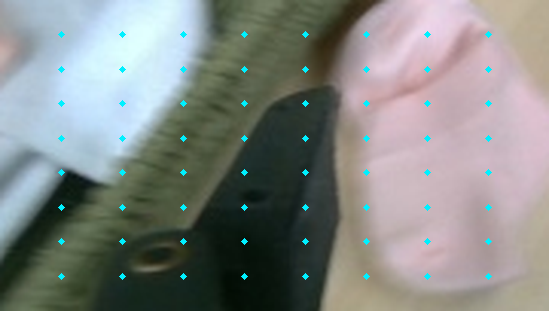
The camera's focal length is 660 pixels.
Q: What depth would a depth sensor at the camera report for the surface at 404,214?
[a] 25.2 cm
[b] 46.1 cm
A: [a] 25.2 cm
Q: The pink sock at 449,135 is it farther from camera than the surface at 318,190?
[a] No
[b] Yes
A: [b] Yes
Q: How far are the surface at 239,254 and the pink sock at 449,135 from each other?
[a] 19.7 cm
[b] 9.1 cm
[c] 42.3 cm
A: [a] 19.7 cm
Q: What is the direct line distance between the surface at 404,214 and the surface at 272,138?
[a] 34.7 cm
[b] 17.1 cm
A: [b] 17.1 cm
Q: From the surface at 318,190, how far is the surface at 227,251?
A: 1.7 cm
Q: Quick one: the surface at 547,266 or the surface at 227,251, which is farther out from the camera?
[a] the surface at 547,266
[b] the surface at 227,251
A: [a] the surface at 547,266
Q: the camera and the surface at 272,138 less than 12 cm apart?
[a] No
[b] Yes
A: [b] Yes
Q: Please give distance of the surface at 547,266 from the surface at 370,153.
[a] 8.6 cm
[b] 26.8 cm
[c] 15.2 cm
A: [a] 8.6 cm
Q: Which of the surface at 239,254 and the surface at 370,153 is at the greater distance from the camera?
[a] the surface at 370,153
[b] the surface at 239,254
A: [a] the surface at 370,153
